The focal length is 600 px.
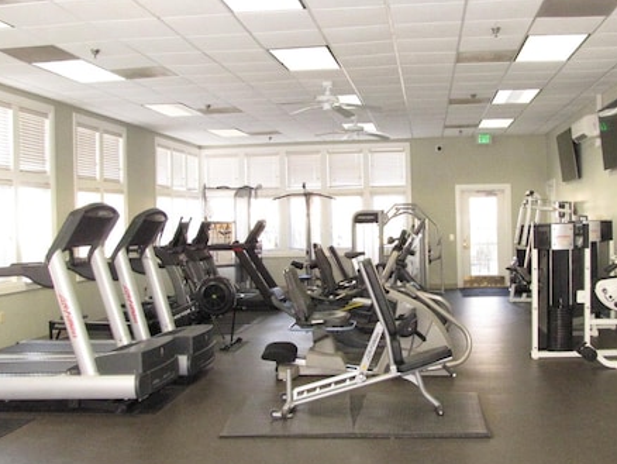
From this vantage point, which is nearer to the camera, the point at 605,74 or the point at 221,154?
the point at 605,74

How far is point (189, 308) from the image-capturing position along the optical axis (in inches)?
297

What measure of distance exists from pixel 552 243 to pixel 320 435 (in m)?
3.48

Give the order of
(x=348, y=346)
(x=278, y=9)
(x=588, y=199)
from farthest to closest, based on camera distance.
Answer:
(x=588, y=199) > (x=348, y=346) > (x=278, y=9)

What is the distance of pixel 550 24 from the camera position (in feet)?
16.5

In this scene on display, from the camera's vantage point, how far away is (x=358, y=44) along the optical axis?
5.61 meters

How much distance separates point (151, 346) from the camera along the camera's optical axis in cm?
488

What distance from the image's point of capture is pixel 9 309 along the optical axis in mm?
7002

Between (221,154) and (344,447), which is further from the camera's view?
(221,154)

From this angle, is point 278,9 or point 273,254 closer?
point 278,9

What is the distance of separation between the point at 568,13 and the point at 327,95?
295cm

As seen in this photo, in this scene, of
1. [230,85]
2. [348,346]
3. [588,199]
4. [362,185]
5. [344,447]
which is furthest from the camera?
[362,185]

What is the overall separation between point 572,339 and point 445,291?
5.34m

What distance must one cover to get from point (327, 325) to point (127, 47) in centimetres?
326

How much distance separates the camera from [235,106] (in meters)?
8.50

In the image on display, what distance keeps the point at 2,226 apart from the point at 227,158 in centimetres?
609

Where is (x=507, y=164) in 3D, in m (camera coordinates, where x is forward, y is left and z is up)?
(11.82, -3.99, 1.35)

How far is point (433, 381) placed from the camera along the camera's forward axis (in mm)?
5256

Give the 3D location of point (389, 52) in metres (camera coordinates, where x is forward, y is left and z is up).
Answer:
(5.88, -0.80, 1.76)

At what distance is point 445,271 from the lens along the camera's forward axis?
39.3 feet

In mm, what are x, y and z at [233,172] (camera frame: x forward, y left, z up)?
(12619, 1557, 1230)

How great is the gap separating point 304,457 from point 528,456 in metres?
1.33

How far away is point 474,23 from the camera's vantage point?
501cm
